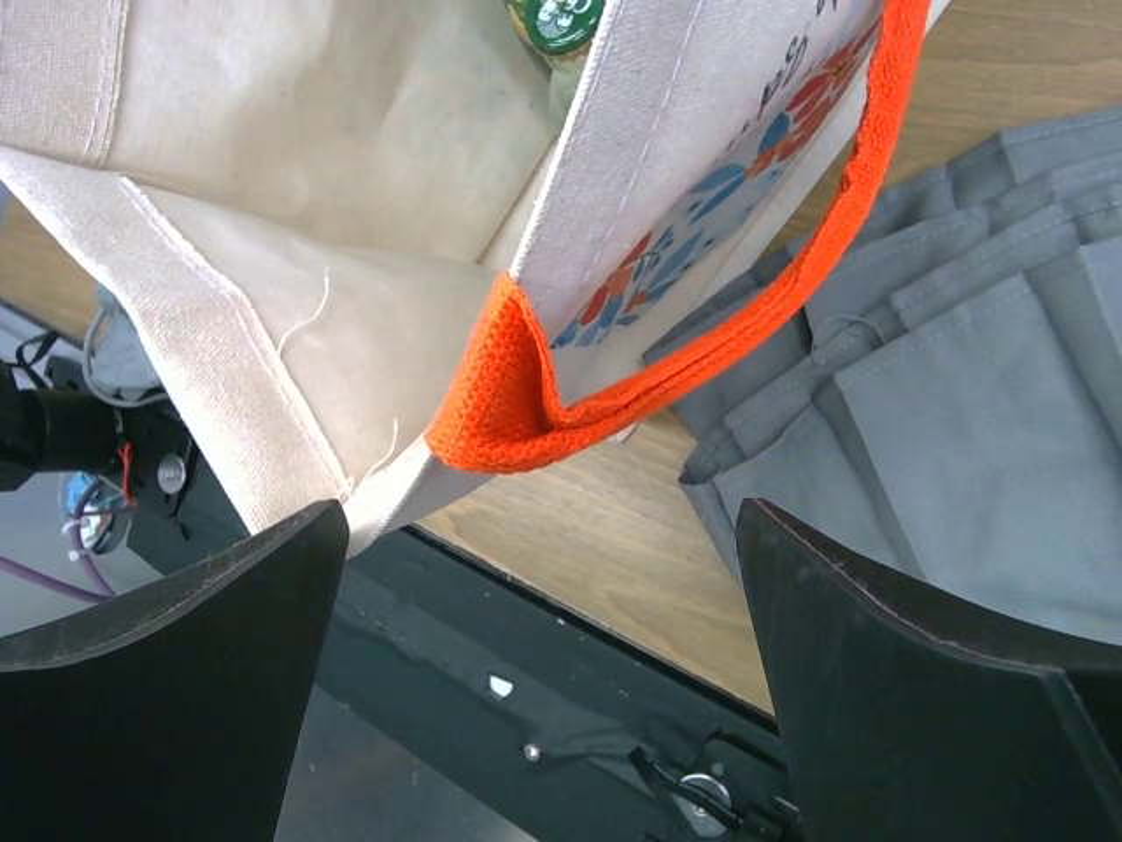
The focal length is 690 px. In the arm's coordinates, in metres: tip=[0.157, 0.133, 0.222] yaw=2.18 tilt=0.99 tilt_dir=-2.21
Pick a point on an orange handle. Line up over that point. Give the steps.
Orange handle: at (504, 421)
Going straight down, the gripper lands at: (716, 485)
Error right in the picture ≈ 0.005 m (measured in the arm's xy plane; from this camera angle, the point appears left of the landing spot)
Error up in the picture ≈ 0.019 m
Picture right, in the arm's axes = (cos(yaw), sin(yaw)) = (cos(2.18), sin(2.18)) = (-0.572, 0.820)
Picture up, in the arm's axes = (-sin(yaw), cos(yaw)) = (-0.820, -0.572)
Move = error right × picture right + error up × picture up = 0.005 × (-0.572, 0.820) + 0.019 × (-0.820, -0.572) = (-0.018, -0.007) m
Goal = tip + move = (0.157, 0.133) + (-0.018, -0.007) = (0.139, 0.126) m
Distance to move = √((-0.018)² + (-0.007)²) = 0.019 m
Lined up already (within 0.02 m)? 0.019 < 0.02, so yes
